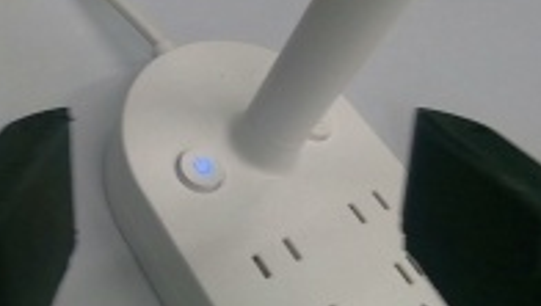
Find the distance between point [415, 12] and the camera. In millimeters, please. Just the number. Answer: 362
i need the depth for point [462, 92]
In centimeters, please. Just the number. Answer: 33.4
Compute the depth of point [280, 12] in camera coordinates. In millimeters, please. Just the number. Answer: 311
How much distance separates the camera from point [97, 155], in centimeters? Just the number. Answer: 21.8
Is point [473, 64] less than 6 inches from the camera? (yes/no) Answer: no
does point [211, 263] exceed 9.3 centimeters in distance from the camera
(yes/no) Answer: yes
